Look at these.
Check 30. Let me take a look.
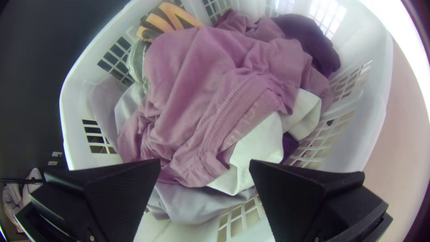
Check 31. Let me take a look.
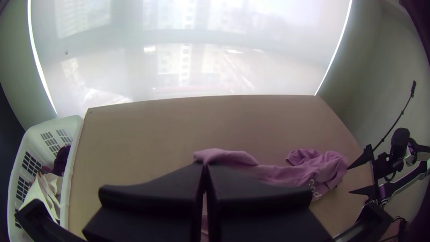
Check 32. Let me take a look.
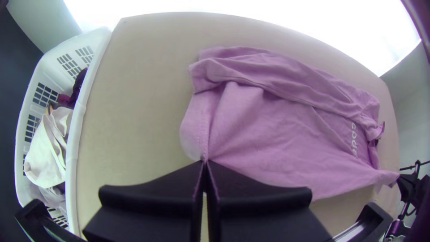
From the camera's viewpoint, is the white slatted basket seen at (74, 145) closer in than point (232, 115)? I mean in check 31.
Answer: Yes
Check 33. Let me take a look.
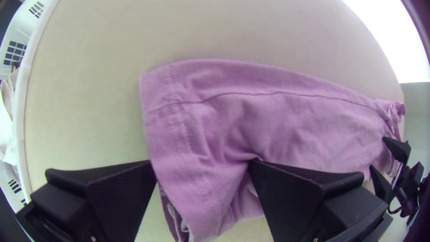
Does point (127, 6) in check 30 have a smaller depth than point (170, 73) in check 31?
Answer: Yes
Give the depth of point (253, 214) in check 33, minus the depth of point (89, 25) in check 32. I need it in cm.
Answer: -36.4 centimeters
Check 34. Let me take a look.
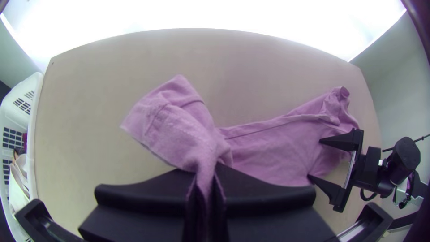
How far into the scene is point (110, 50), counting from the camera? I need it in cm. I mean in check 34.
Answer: Approximately 25.4 centimeters
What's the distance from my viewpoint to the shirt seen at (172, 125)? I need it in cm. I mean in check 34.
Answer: Approximately 9.6 centimeters
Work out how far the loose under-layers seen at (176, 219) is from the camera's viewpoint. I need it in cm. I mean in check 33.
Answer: Approximately 10.1 centimeters
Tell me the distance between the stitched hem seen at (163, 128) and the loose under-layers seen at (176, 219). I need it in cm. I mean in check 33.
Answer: Approximately 7.1 centimeters
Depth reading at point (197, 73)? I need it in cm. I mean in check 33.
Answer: Approximately 10.3 centimeters
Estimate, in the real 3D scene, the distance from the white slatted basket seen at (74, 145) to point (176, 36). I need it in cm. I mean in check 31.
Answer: Approximately 57.7 centimeters
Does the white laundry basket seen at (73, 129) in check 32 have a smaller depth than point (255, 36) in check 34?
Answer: Yes
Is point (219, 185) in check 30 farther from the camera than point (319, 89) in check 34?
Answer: No
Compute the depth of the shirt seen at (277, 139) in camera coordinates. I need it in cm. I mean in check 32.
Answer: Approximately 21.2 centimeters
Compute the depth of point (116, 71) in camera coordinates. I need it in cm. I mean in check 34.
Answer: Approximately 24.3 centimeters
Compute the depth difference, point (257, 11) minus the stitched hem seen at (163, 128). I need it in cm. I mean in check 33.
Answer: Approximately 2.0 centimeters
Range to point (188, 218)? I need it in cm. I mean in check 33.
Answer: Approximately 9.0 centimeters
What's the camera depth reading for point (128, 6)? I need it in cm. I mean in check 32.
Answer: Approximately 44.2 centimeters
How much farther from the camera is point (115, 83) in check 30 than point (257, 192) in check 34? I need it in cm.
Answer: 24.6 centimeters
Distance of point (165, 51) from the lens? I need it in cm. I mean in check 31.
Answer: Approximately 62.7 centimeters
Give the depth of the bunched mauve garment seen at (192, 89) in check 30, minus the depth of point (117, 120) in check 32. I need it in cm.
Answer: -7.7 centimeters
